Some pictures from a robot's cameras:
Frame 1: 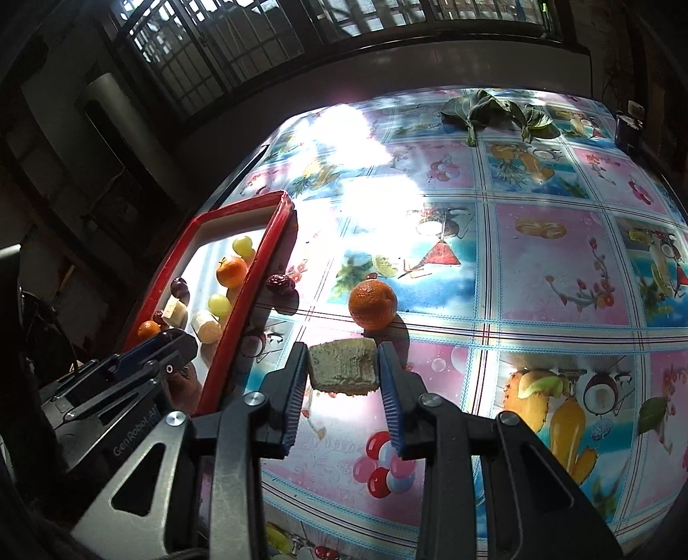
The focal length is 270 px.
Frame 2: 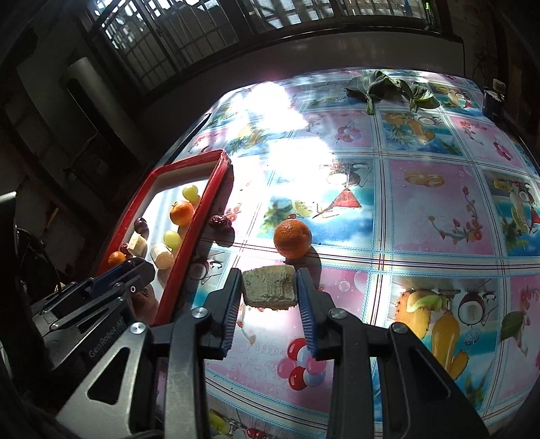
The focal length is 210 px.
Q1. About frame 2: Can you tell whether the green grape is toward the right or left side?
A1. left

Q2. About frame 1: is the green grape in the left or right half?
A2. left

